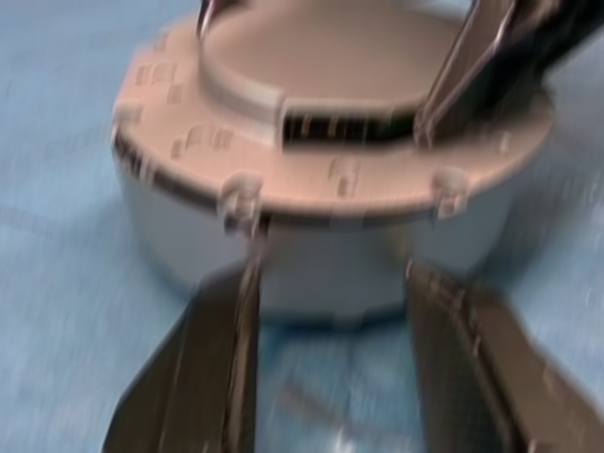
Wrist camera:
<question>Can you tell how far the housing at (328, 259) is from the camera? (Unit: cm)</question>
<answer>roughly 9.7 centimeters</answer>
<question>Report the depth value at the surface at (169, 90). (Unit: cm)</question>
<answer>roughly 11.8 centimeters</answer>
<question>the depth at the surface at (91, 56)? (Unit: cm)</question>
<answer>roughly 23.4 centimeters</answer>
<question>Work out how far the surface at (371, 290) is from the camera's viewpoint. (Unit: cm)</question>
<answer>roughly 10.3 centimeters</answer>
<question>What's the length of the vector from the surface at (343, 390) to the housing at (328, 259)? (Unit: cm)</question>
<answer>roughly 2.6 centimeters</answer>
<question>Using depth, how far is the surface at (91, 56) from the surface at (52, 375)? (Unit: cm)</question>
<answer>roughly 16.6 centimeters</answer>
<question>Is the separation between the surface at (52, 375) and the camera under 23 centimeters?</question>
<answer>yes</answer>
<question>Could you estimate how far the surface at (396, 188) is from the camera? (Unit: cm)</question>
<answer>roughly 9.5 centimeters</answer>
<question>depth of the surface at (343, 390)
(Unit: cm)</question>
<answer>roughly 10.5 centimeters</answer>
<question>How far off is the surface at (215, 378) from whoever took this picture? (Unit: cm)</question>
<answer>roughly 6.4 centimeters</answer>
